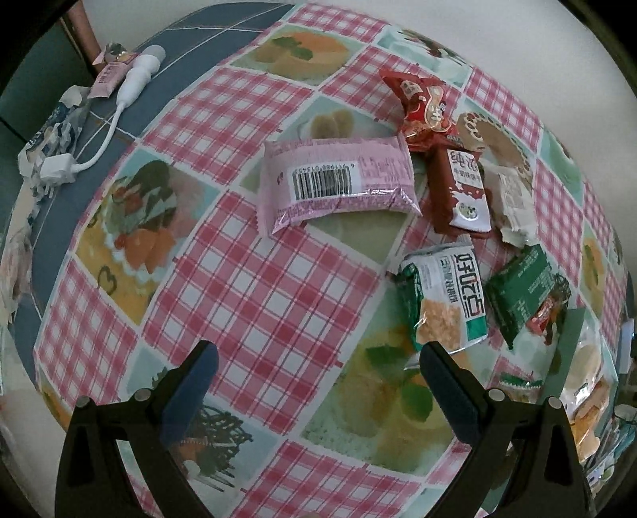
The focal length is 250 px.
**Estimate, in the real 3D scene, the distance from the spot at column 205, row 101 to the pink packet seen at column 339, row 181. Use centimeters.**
They're about 17.0 centimeters apart.

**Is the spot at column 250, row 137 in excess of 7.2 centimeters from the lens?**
yep

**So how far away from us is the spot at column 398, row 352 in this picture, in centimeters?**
Around 14.6 centimeters.

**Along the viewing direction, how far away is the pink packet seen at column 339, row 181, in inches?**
I'd say 5.0 inches.

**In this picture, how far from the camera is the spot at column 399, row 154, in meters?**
The depth is 0.137 meters.

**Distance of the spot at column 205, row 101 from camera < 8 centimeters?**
nope

